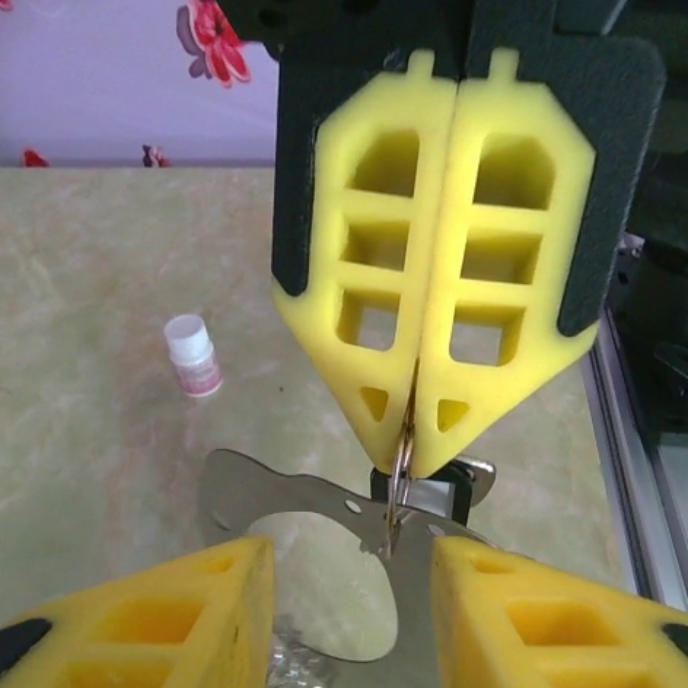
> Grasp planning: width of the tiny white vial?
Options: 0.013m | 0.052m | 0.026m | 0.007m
0.026m
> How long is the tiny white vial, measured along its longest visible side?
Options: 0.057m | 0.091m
0.057m
